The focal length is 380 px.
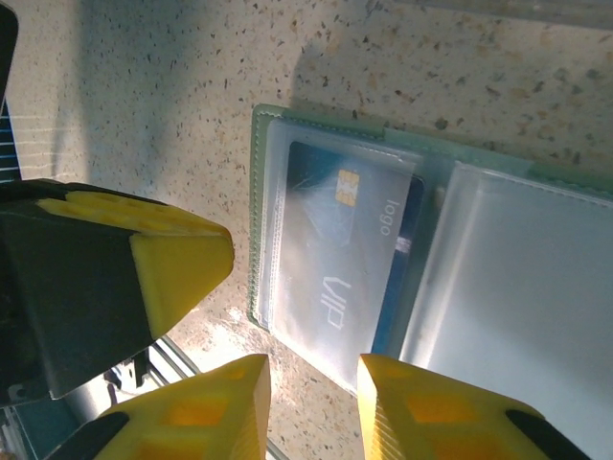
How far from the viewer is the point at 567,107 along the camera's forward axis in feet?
0.286

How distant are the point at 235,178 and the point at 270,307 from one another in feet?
0.208

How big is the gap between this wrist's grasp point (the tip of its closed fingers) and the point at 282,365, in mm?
103

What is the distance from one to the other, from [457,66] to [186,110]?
14.2 cm

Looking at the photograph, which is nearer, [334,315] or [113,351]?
[113,351]

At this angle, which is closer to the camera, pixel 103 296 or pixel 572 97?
pixel 572 97

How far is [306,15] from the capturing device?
131mm

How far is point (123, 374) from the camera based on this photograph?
1.188 feet

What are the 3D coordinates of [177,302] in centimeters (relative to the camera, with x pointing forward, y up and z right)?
(12.3, -2.2, -4.3)

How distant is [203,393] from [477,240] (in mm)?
77

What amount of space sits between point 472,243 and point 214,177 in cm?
13.4

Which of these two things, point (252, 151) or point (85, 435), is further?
point (252, 151)

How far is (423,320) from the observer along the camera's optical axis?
0.384 feet

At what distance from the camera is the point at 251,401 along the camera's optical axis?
6.8 cm

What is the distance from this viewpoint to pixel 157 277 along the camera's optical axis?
11.6 cm

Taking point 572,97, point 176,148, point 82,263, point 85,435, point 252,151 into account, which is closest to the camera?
point 85,435

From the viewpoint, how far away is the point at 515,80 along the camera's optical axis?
93 millimetres

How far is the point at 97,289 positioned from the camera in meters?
0.111

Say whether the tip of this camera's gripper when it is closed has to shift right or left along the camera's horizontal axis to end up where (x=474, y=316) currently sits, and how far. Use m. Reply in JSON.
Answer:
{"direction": "right", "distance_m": 0.046}

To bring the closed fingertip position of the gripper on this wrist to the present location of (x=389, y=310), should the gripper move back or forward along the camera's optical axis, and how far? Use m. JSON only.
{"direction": "forward", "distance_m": 0.031}

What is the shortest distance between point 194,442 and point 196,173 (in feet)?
0.542

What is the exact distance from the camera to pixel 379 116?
0.121 m

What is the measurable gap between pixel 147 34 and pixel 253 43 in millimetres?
91

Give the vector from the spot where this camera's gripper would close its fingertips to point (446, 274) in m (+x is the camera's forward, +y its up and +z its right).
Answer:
(0.015, 0.023, 0.039)

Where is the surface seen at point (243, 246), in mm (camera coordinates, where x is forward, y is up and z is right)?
(188, -6, -32)

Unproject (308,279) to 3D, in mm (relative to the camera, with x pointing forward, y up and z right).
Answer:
(147, -18, 0)

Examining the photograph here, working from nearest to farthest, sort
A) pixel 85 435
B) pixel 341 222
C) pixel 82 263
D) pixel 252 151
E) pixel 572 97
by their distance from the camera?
pixel 85 435
pixel 572 97
pixel 82 263
pixel 341 222
pixel 252 151
